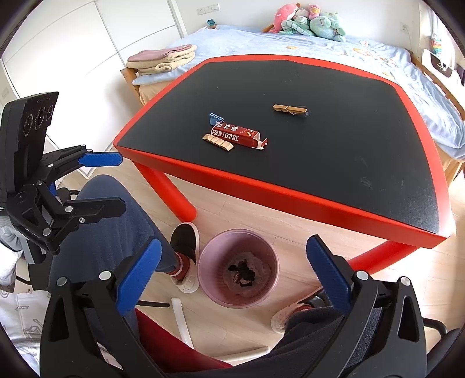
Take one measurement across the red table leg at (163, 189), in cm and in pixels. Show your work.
Real span ≈ 6.4 cm
Endpoints: (158, 195), (172, 182)
Span in pixels = √((172 − 158)² + (195 − 182)²) = 19 px
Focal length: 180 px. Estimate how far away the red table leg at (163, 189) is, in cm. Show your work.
Depth = focal length × real span ÷ span in pixels = 180 × 6.4 ÷ 19 = 60.6 cm
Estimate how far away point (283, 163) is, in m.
0.223
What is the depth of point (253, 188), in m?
0.220
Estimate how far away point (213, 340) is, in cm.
46.1
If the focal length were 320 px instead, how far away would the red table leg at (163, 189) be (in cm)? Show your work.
Depth = focal length × real span ÷ span in pixels = 320 × 6.4 ÷ 19 = 107.8 cm
